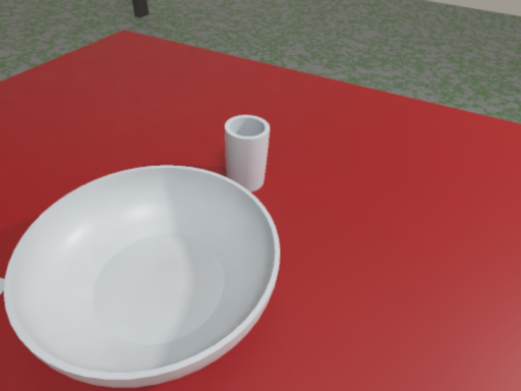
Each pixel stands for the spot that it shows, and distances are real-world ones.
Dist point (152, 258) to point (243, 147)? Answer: 12.0 cm
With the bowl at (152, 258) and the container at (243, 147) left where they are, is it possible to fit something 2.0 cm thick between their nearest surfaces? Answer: yes
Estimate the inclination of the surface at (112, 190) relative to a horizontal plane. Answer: 77 deg
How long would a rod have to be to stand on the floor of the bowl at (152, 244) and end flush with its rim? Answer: 4.3 cm
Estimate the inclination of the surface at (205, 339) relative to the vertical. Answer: 59 deg
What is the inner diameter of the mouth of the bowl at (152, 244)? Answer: 16.2 cm
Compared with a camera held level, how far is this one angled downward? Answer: 42 deg
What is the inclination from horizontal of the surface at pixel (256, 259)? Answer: 46 deg
